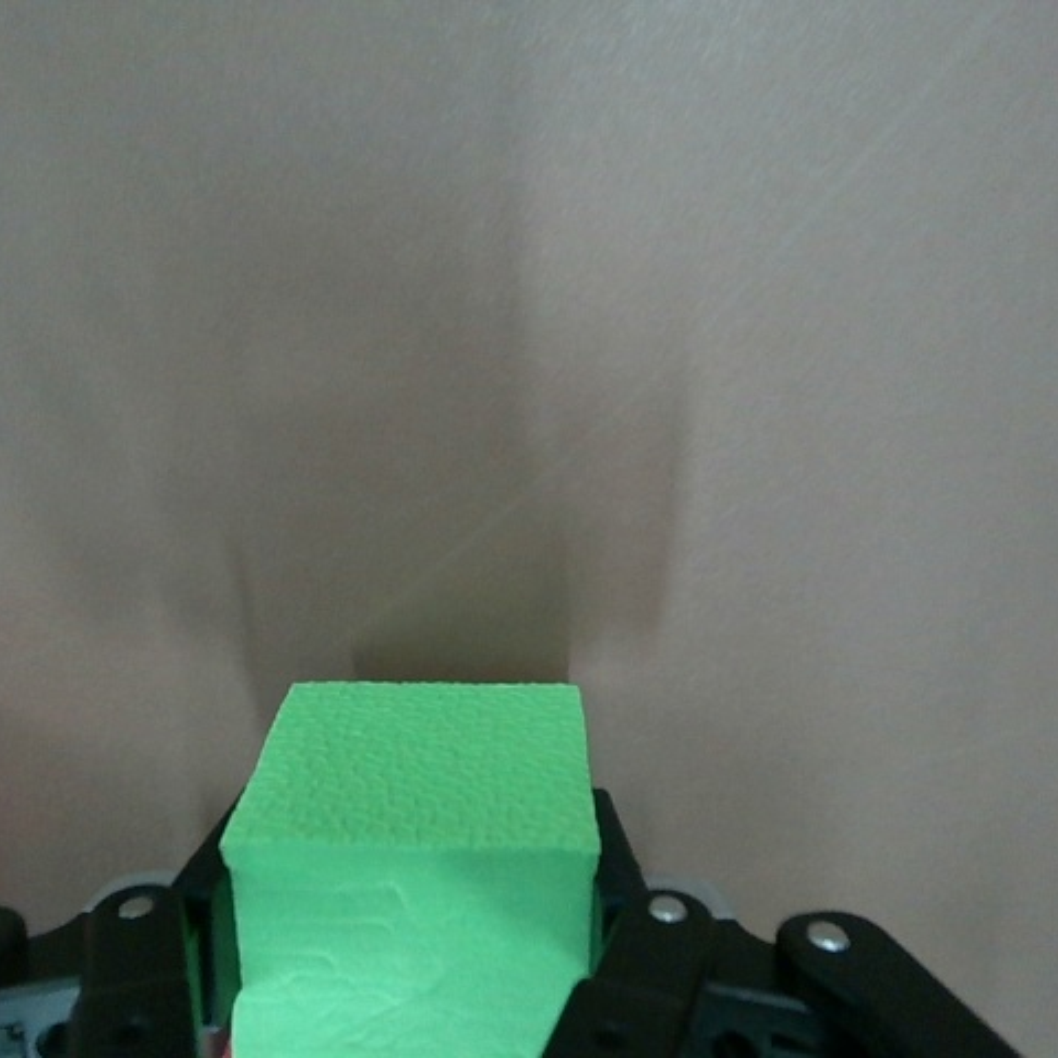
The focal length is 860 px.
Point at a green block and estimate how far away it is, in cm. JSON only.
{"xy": [411, 843], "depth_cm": 12.4}
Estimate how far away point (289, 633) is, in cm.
18.6
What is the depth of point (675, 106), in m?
0.16
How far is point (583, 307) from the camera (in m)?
0.17
